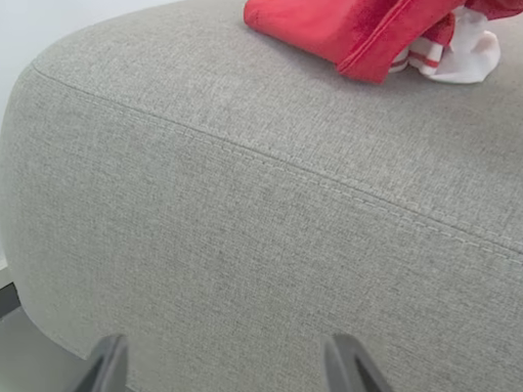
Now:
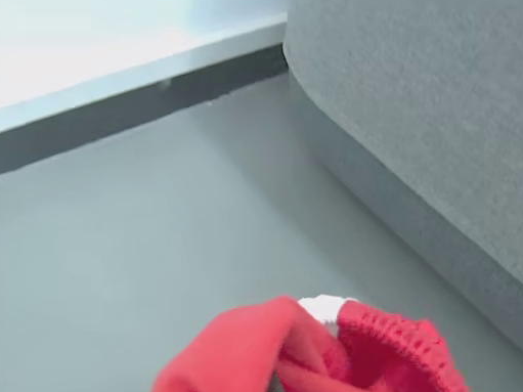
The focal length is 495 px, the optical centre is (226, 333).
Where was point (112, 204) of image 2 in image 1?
out of view
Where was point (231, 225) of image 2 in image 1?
out of view
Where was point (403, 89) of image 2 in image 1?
[96, 328]
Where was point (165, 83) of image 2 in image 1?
out of view
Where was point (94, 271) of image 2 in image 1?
out of view
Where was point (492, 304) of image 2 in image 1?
out of view
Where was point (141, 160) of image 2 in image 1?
out of view
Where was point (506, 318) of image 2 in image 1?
out of view
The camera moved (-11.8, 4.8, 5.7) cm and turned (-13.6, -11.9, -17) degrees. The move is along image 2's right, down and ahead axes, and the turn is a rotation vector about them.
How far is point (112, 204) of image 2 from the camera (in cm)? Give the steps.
Same point in image 1: out of view, so can't triangulate
Estimated depth ≈ 45.9 cm
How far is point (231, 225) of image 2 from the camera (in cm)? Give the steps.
Same point in image 1: out of view, so can't triangulate
Estimated depth ≈ 46.8 cm
